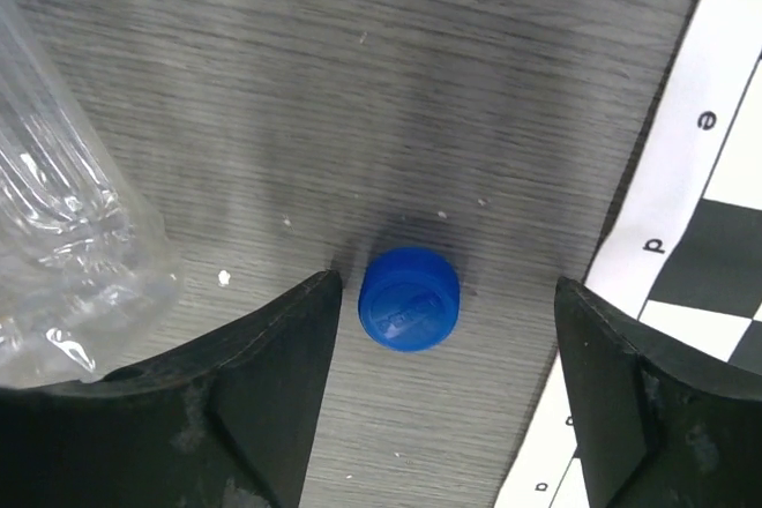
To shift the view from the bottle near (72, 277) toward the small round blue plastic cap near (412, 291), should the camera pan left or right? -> Right.
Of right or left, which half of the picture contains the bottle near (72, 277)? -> Left.
